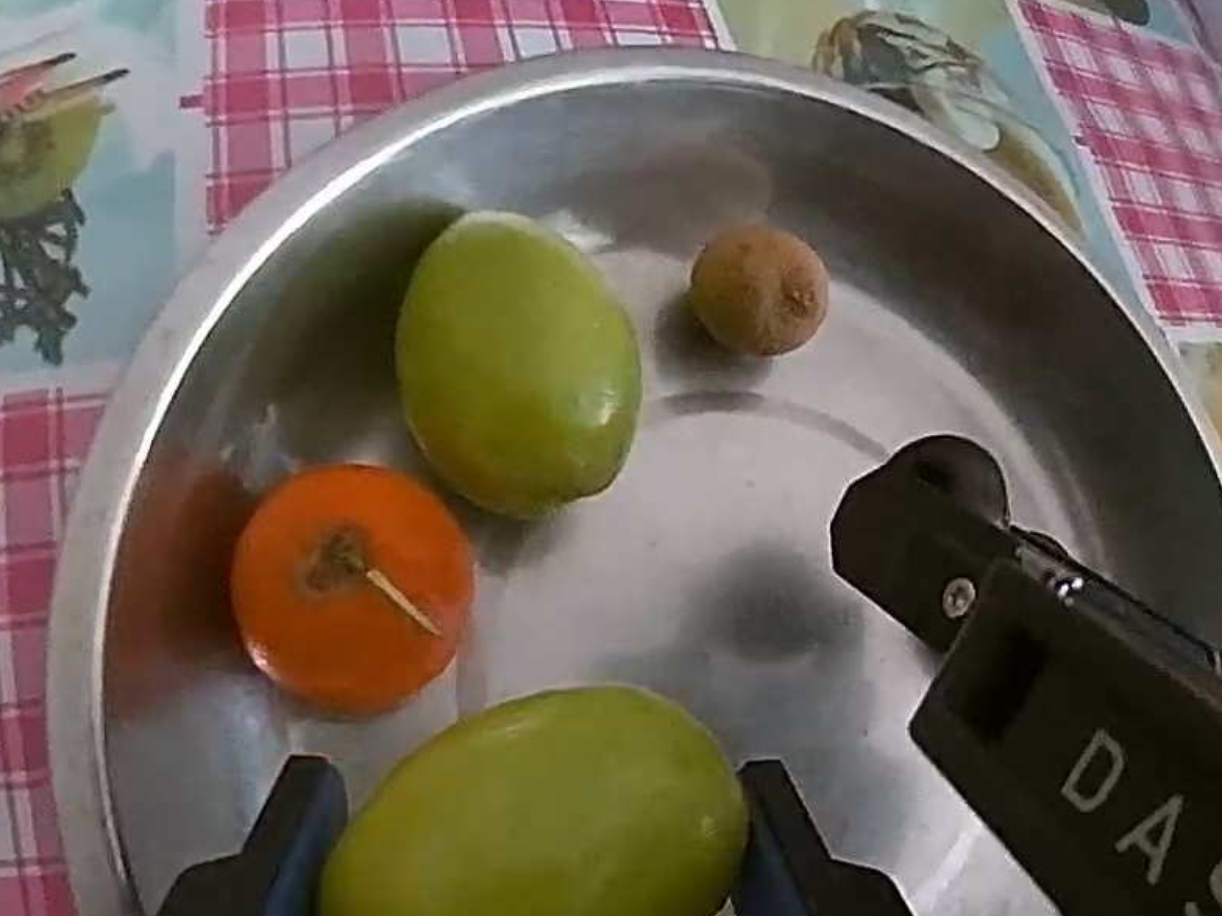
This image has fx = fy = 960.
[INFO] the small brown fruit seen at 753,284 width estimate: 1 inch
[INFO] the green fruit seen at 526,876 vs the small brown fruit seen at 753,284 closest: the green fruit
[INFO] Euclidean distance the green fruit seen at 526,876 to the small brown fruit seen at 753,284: 5 inches
